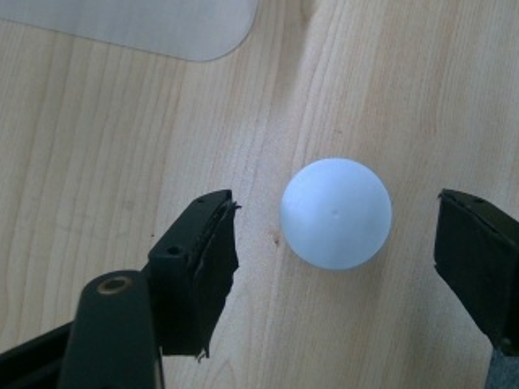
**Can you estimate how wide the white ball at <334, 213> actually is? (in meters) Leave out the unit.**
0.039

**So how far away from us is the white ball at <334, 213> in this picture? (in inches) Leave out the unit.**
4.9

